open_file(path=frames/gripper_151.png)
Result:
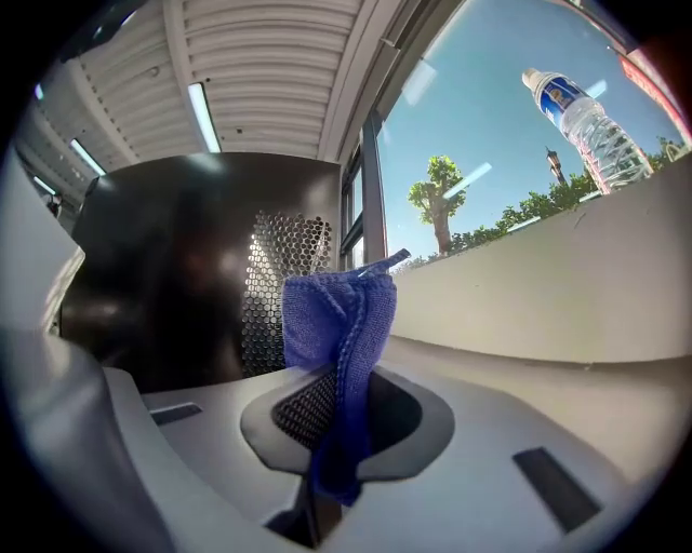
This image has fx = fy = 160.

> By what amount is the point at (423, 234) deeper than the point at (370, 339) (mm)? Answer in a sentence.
The point at (423, 234) is farther from the camera than the point at (370, 339) by 734mm.
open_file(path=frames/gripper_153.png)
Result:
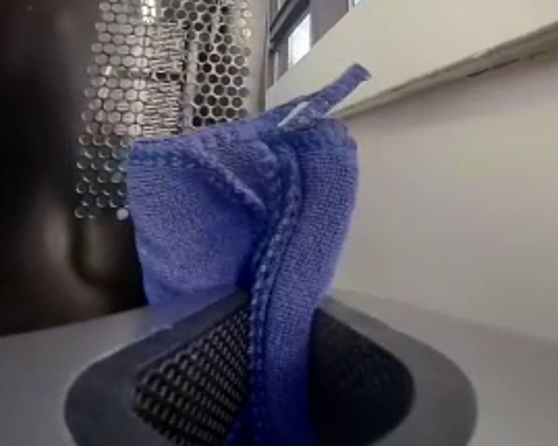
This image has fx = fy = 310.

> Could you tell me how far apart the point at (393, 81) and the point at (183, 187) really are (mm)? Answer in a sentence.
The straight-line distance between the point at (393, 81) and the point at (183, 187) is 188mm.
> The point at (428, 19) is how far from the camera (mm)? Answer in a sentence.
In this image, the depth of the point at (428, 19) is roughly 162mm.
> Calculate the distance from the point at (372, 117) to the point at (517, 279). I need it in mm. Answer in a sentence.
The real-world distance between the point at (372, 117) and the point at (517, 279) is approximately 193mm.
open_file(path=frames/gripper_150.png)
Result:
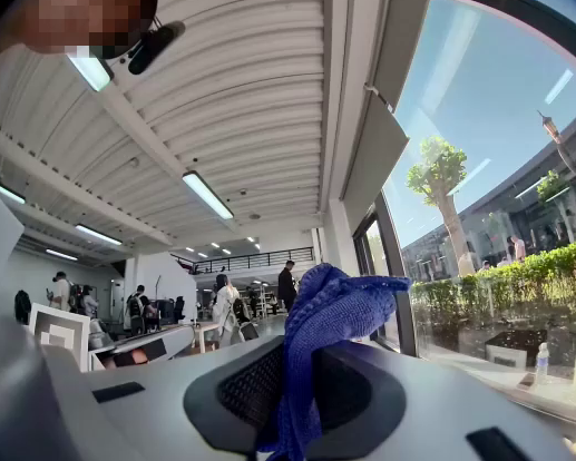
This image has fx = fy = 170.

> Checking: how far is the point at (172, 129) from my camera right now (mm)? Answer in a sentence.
The distance between the lens and the point at (172, 129) is 1626mm.
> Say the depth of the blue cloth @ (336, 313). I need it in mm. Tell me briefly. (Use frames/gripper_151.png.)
The blue cloth @ (336, 313) appears at a camera distance of 93mm.
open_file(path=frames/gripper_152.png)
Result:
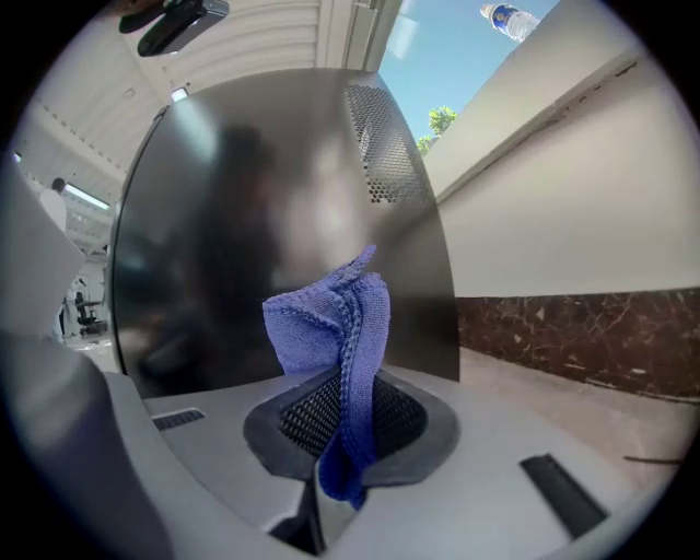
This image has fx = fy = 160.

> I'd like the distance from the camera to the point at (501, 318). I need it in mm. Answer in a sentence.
From where the picture was taken, the point at (501, 318) is about 208mm away.
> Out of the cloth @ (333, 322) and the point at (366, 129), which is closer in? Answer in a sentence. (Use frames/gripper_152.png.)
Checking the cloth @ (333, 322) against the point at (366, 129), the one with less depth is the cloth @ (333, 322).
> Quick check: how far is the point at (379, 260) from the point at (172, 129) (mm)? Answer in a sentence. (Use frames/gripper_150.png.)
The segment joining the point at (379, 260) and the point at (172, 129) has a length of 2934mm.
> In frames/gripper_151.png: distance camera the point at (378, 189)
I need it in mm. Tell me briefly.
The camera is separated from the point at (378, 189) by 1166mm.
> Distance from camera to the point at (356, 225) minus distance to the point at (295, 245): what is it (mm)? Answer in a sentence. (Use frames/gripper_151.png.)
Along the viewing axis, the point at (356, 225) lies beyond the point at (295, 245) by 1342mm.
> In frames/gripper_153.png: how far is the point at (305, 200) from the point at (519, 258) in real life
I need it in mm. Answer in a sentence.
The segment joining the point at (519, 258) and the point at (305, 200) has a length of 150mm.
